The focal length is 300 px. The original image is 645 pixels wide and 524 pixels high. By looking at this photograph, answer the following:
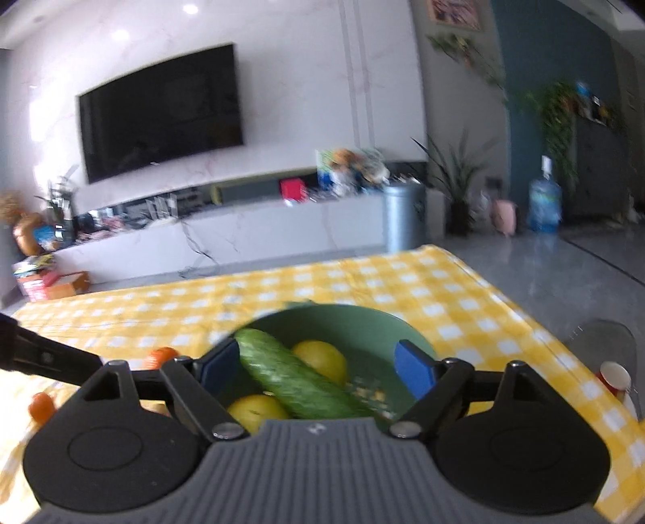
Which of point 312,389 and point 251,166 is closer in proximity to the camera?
point 312,389

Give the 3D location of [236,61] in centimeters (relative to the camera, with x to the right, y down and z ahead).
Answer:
(-48.8, -126.2, 144.9)

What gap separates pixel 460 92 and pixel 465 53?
337 mm

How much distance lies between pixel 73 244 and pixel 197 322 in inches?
79.80

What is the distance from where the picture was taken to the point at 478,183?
1.968m

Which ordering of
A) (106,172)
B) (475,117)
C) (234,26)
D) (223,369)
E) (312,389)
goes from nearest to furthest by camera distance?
(223,369), (312,389), (234,26), (106,172), (475,117)

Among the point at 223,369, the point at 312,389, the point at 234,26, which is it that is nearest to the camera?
the point at 223,369

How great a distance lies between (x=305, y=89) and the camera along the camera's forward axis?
5.366 ft

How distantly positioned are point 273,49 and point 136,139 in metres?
1.042

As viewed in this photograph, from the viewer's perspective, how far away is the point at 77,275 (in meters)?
1.627

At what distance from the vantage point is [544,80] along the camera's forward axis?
1.563 m

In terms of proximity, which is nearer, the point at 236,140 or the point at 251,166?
the point at 236,140

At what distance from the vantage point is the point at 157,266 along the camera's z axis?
5.619ft

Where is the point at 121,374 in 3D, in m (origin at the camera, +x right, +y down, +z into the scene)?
(-0.057, 0.030, 0.071)

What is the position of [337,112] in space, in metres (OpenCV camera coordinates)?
(0.122, -1.000, 1.713)

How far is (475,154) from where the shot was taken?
188.1 centimetres

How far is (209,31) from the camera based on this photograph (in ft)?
4.584

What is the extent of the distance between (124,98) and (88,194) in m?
0.757

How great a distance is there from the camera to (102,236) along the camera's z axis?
1673 mm

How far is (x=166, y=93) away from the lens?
4.793ft

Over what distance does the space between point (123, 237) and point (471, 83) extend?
262.1 centimetres

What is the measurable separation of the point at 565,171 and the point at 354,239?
73.24 inches

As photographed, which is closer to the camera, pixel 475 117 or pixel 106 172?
pixel 106 172
